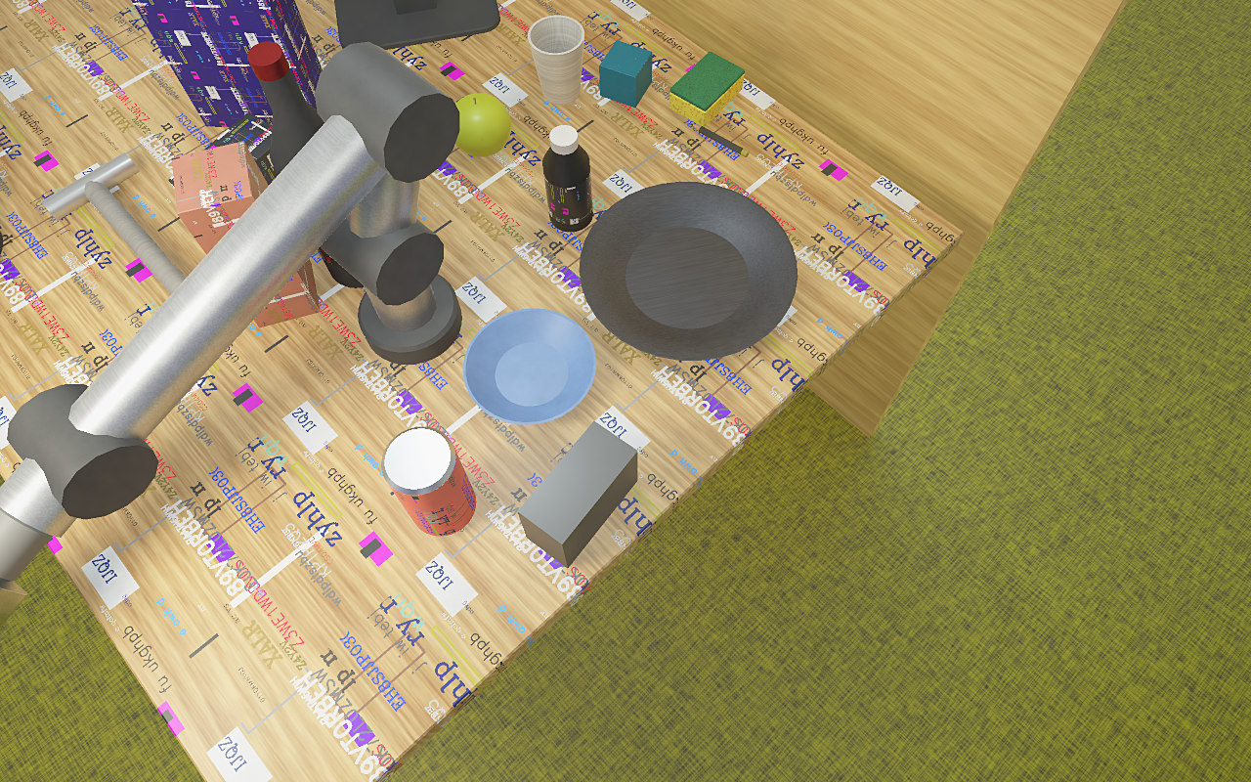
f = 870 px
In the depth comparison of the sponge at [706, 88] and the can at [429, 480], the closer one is the can.
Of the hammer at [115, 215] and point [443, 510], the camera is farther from the hammer at [115, 215].
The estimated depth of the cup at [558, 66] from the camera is 106 centimeters.
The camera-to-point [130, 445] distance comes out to 75 centimeters.
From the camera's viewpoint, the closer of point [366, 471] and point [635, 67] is point [366, 471].
